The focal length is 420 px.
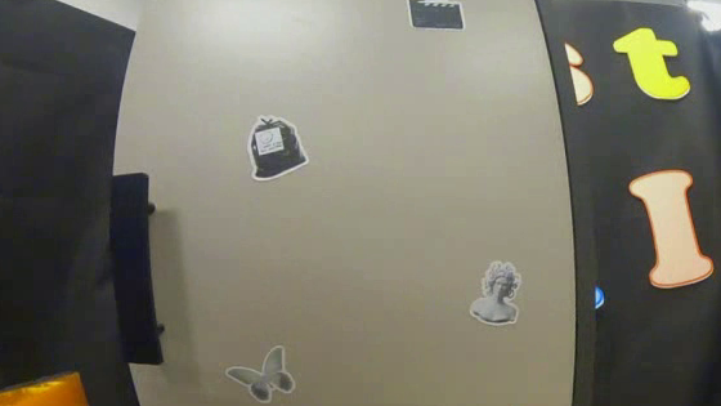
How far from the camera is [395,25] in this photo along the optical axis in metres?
0.309

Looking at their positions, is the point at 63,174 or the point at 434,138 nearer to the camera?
the point at 434,138

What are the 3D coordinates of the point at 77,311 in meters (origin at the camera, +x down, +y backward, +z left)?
(0.220, -0.643, 0.565)

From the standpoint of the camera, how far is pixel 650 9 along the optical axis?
94.9cm

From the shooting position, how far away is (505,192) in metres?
0.287

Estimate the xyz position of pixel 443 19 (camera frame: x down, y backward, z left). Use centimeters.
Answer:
(-17.8, -31.4, -6.5)

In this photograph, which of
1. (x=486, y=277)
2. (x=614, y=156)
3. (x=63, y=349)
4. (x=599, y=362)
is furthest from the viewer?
(x=614, y=156)

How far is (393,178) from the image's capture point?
284mm

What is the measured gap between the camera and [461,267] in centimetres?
27.5

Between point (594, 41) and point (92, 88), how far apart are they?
1.375 metres

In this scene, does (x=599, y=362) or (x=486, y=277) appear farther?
(x=599, y=362)

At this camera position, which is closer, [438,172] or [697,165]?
[438,172]

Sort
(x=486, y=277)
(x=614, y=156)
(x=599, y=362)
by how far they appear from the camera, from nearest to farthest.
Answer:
(x=486, y=277) < (x=599, y=362) < (x=614, y=156)

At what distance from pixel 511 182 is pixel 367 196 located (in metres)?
0.108

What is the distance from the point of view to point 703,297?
64.0cm

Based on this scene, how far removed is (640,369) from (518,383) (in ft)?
2.059

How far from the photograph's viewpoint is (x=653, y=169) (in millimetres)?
773

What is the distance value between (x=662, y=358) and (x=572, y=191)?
2.224 ft

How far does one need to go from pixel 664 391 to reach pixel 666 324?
17.1 cm

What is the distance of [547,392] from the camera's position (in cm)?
26.0

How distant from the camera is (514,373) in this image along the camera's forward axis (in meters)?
0.262

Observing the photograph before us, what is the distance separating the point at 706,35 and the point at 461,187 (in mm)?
1294

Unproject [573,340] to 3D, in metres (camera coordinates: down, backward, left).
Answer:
(0.119, -0.269, -0.163)
